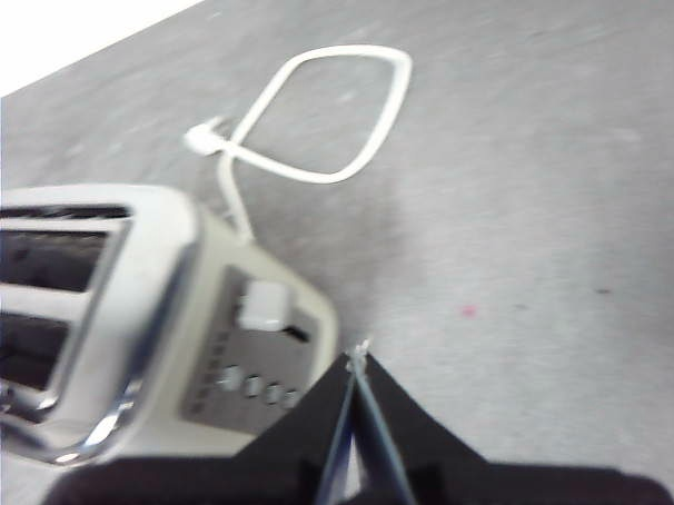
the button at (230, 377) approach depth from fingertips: 0.115 m
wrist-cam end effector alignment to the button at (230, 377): left 0.072 m, down 0.082 m
